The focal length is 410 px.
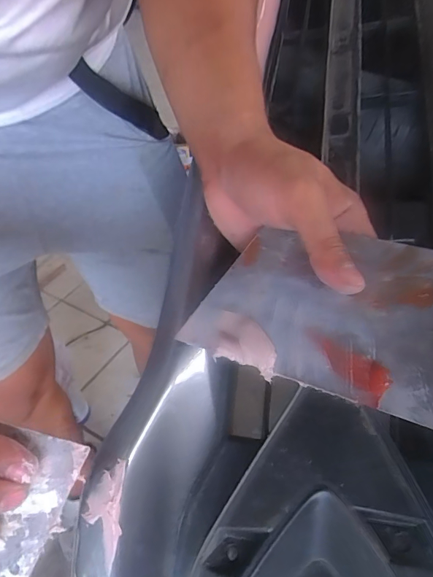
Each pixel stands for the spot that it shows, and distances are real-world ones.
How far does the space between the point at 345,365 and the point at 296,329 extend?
1.28 inches

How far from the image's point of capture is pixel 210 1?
29.3 centimetres

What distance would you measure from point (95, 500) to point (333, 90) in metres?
0.360

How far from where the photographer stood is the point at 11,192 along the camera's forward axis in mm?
425

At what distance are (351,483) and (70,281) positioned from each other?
4.489 ft

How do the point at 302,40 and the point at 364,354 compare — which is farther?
the point at 302,40

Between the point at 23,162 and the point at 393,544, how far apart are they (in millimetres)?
440

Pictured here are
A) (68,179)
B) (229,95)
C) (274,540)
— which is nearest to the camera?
(274,540)

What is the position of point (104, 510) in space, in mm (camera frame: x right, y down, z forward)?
(-56, 113, 199)

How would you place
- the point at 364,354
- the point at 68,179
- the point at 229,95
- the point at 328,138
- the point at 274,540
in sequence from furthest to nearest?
the point at 68,179, the point at 328,138, the point at 229,95, the point at 274,540, the point at 364,354

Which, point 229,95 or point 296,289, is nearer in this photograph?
point 296,289

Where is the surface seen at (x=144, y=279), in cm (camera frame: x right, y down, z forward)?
(-9.4, -0.9, 55.7)

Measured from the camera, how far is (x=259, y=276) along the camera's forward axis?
0.801 feet

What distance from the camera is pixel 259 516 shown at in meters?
0.226

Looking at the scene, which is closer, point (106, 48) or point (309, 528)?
point (309, 528)

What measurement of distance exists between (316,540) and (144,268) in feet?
1.312

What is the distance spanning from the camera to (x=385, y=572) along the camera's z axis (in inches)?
7.91

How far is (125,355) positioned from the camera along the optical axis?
3.948 feet

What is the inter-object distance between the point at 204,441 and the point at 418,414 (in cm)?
13.2

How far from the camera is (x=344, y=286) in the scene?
0.211m

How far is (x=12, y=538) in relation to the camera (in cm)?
19.4

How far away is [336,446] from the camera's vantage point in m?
0.229

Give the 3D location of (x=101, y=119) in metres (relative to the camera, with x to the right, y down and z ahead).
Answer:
(-0.116, -0.169, 0.448)
